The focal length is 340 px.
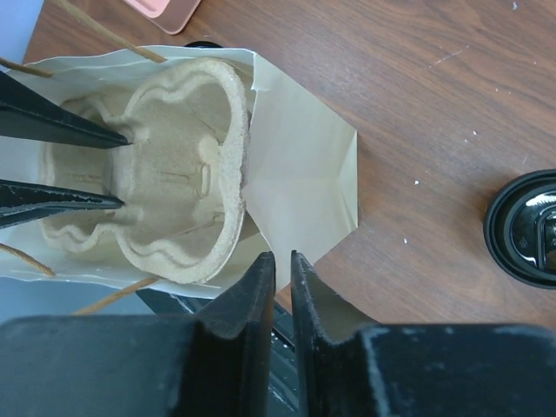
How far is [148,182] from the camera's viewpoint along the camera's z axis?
19.8cm

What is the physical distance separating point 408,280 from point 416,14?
0.283 metres

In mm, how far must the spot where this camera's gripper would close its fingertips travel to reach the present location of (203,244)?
42

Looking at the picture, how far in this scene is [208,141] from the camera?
0.210 metres

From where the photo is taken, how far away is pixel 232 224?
140 mm

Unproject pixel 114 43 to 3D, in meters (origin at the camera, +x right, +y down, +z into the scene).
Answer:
(-0.252, -0.252, 0.499)

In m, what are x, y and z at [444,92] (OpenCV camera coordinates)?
(0.165, -0.125, 0.350)

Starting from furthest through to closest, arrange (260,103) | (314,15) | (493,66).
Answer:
1. (314,15)
2. (493,66)
3. (260,103)

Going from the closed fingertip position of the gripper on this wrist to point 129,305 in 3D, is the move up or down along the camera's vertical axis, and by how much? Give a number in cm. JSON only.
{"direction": "down", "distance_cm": 12.3}

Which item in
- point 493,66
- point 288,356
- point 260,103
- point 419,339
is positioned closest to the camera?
point 419,339

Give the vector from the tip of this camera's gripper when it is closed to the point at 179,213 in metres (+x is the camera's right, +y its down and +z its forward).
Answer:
(-0.063, -0.018, 0.059)

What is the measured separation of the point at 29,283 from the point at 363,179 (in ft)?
2.011

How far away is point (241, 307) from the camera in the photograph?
86 millimetres

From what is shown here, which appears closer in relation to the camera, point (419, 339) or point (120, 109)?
point (419, 339)

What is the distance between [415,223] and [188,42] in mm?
372

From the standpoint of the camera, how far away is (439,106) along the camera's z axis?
1.158 ft

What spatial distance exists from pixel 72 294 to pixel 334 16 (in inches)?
22.64

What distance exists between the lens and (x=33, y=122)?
0.528ft

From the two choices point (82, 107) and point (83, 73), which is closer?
point (83, 73)

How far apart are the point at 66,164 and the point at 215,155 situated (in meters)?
0.115

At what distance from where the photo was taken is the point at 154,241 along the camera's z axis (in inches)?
6.89

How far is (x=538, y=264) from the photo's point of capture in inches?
9.52

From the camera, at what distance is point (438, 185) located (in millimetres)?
360

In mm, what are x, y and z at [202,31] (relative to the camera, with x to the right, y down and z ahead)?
(-108, -238, 444)

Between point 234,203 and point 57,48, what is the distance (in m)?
0.592

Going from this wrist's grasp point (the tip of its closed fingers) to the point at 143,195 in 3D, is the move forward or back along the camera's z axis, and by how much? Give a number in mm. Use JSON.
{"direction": "forward", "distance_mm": 48}

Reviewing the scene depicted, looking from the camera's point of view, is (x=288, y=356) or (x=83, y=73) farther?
(x=288, y=356)
